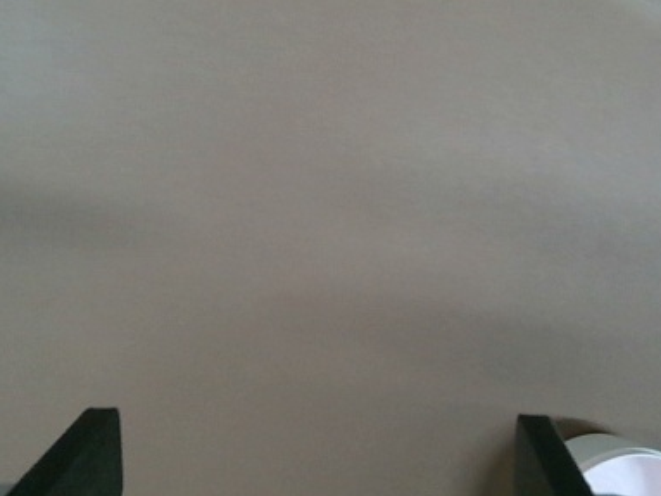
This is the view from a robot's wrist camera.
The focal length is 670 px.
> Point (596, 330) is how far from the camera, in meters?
Estimated at 0.432 m.
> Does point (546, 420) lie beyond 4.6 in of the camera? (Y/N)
Y.
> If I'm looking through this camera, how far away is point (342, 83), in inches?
15.1 in.
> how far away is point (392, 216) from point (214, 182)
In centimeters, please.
10.7 cm
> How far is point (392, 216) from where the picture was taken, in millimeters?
About 402 mm.
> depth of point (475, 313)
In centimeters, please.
42.0 cm, roughly.
